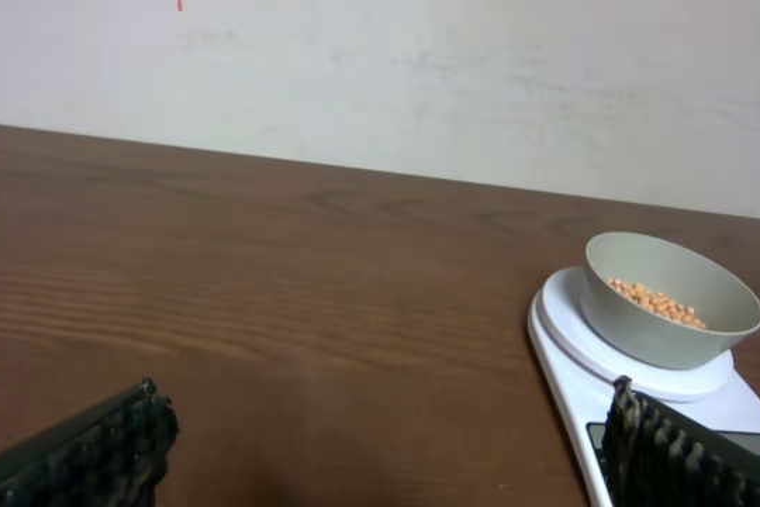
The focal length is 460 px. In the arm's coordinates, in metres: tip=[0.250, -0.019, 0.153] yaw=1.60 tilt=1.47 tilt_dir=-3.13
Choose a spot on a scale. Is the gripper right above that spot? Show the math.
Scale: pixel (704, 392)
Going straight down, the gripper lands: below the picture
Gap right in the picture ≈ 0.228 m
Gap up in the picture ≈ 0.144 m
Picture right, in the arm's axes = (cos(yaw), sin(yaw)) = (cos(1.60), sin(1.60)) = (-0.029, 1.000)
Picture up, in the arm's axes = (-sin(yaw), cos(yaw)) = (-1.000, -0.029)
Move = gap right × picture right + gap up × picture up = 0.228 × (-0.029, 1.000) + 0.144 × (-1.000, -0.029) = (-0.151, 0.224) m
Goal = tip + move = (0.250, -0.019) + (-0.151, 0.224) = (0.099, 0.205) m
Distance to move = √((-0.151)² + 0.224²) = 0.270 m
Lined up (within 0.02 m)? 0.270 ≥ 0.02, so no
